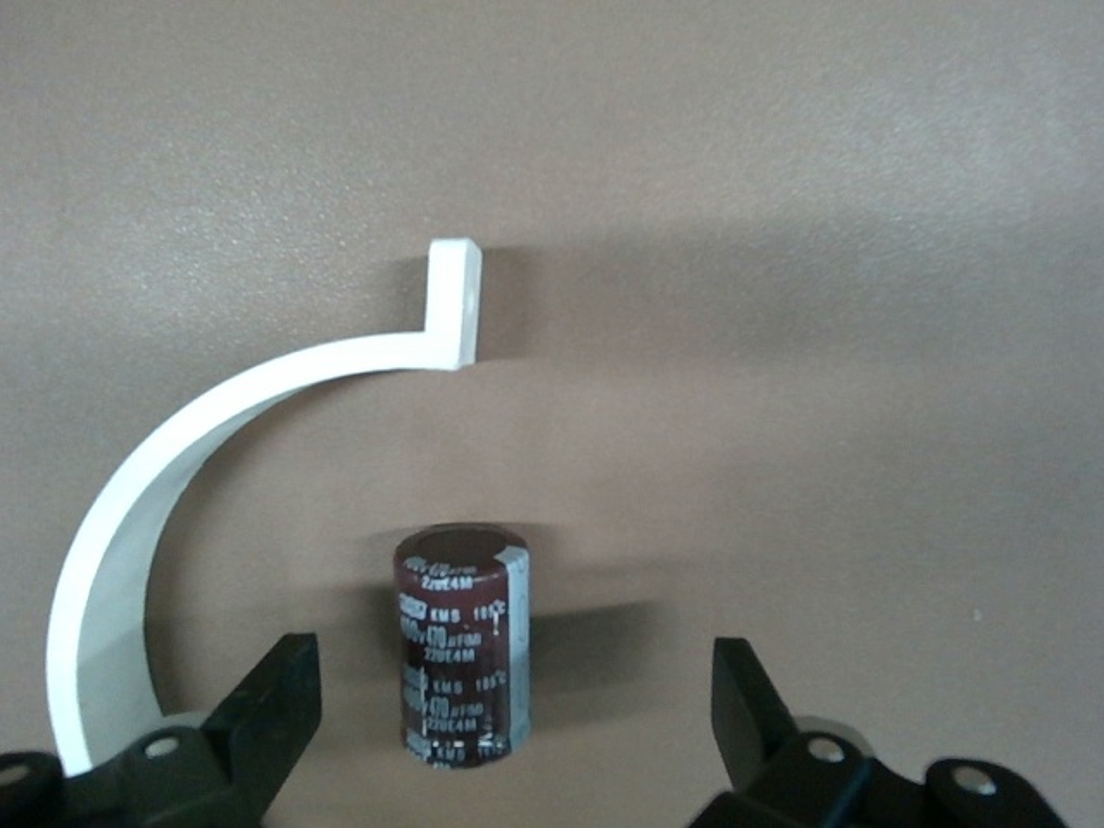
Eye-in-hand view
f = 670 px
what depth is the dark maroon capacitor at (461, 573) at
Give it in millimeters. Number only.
136
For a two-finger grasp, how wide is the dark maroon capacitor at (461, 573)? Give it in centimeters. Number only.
2.7
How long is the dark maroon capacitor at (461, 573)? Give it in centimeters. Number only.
5.2
